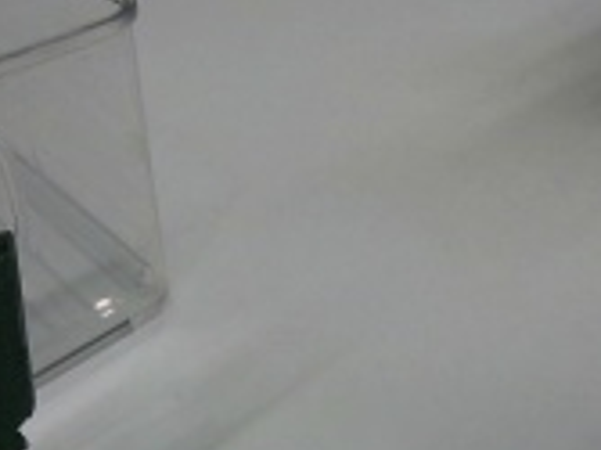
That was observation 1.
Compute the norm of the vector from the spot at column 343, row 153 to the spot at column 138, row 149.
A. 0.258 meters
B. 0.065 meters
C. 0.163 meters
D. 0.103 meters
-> D
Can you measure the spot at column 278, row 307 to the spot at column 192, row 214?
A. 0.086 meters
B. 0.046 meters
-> B
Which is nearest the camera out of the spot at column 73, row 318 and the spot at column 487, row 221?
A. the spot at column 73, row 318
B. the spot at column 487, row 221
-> A
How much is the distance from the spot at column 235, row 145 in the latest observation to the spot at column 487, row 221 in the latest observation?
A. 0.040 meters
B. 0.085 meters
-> B
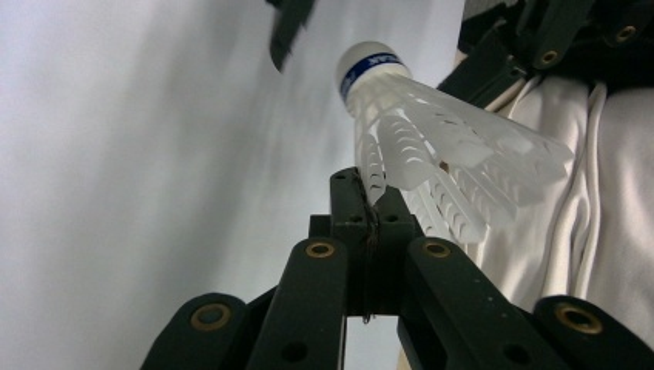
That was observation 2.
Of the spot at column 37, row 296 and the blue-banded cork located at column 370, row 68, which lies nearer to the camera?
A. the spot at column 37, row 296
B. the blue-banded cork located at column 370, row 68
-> B
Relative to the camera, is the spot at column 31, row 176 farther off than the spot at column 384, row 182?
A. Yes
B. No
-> A
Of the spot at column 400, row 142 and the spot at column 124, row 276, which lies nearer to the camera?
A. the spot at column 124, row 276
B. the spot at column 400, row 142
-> B
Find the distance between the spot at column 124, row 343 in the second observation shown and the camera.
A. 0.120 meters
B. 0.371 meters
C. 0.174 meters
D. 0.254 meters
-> C
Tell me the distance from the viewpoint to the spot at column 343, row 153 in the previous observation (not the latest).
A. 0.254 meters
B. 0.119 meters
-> A
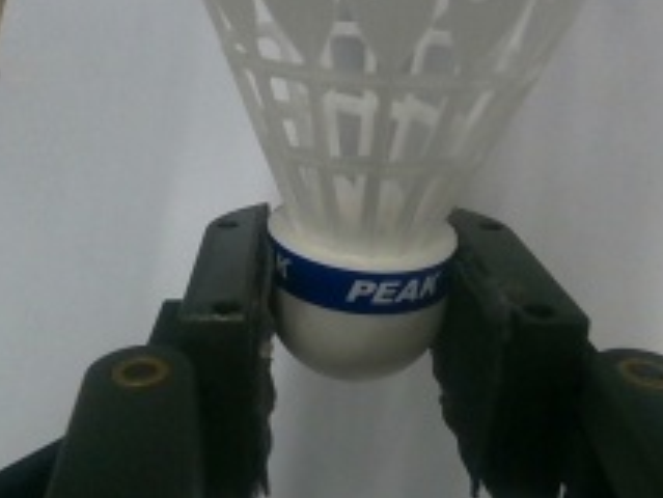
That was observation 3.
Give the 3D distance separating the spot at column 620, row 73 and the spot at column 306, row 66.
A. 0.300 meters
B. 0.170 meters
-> B
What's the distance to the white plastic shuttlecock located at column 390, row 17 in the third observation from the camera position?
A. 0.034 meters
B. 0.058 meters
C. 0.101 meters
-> B
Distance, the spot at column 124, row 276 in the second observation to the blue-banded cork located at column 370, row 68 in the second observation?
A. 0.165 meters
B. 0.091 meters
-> A
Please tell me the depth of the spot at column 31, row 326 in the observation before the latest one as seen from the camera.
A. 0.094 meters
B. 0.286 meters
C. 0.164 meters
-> C
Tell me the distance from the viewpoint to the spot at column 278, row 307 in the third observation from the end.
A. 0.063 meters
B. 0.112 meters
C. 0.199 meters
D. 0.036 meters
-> C
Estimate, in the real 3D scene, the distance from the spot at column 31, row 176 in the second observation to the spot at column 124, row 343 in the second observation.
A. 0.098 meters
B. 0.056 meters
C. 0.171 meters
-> A
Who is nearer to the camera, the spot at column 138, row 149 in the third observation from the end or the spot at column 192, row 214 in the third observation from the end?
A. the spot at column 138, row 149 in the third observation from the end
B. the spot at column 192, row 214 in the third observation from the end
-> A
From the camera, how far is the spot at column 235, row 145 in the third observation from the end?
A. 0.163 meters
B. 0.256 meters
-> B
